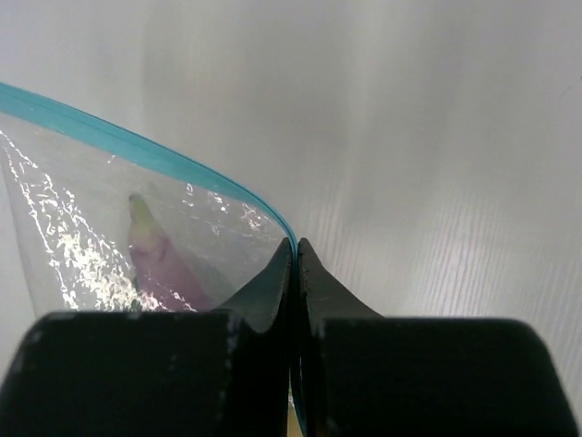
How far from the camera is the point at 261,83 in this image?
0.931 feet

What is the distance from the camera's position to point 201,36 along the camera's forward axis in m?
0.29

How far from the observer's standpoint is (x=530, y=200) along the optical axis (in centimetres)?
24.6

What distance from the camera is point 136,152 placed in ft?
1.04

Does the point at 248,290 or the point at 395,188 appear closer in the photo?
the point at 248,290

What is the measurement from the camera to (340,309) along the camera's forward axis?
0.290 ft

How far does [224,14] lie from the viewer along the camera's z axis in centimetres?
28.4

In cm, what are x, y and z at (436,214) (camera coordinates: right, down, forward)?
(10.7, -0.3, 26.3)

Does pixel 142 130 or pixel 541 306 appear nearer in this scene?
pixel 541 306

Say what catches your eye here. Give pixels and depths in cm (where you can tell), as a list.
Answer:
- teal zipper [136, 142]: 31.8 cm
- purple eggplant [161, 270]

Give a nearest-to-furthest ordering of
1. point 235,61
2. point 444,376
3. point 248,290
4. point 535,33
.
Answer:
point 444,376, point 248,290, point 535,33, point 235,61

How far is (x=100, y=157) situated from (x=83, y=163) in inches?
0.65

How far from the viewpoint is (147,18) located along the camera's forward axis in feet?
0.99

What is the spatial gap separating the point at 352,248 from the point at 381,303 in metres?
0.05

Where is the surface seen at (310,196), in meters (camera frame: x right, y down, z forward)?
(0.016, -0.017, 0.285)

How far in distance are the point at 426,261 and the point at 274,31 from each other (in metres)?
0.21

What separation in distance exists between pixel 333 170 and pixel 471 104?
4.18 inches

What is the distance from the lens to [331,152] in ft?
0.91
